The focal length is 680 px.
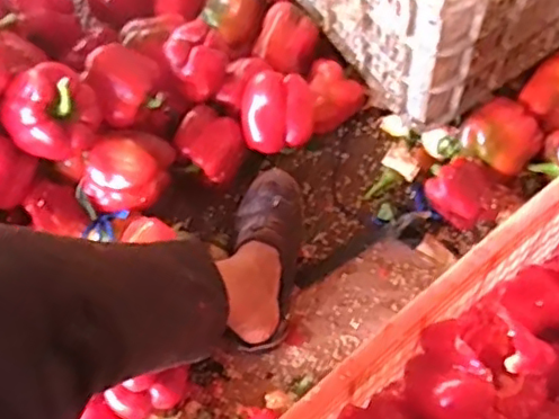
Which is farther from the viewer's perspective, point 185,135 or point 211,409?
point 185,135

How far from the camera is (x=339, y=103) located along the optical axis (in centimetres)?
92.8

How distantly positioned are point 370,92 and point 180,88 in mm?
259

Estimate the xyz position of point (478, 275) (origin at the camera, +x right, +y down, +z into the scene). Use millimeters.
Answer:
(166, 55, 556)

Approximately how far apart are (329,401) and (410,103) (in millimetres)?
484

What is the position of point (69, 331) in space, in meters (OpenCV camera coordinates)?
(-0.139, 0.082, 0.450)

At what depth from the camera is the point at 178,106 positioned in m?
0.89

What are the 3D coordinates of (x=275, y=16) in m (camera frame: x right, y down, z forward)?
(-0.004, -0.265, 0.967)

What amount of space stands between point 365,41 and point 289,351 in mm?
405

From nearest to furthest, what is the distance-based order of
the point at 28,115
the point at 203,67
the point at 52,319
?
the point at 52,319 < the point at 28,115 < the point at 203,67

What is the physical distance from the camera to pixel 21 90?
794 mm

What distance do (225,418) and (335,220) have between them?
0.29m

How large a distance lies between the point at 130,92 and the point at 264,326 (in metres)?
0.33

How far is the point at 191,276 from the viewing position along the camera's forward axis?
2.188ft

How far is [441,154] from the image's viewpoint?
0.92m

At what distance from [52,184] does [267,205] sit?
26.3 cm

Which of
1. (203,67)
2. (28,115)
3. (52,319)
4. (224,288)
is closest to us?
(52,319)

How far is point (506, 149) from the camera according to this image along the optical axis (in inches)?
33.90

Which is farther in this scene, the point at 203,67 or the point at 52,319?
the point at 203,67

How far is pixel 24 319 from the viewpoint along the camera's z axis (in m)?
0.43

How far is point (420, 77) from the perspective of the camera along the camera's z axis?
2.642ft

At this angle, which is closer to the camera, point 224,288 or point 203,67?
point 224,288

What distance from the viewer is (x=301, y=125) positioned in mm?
876
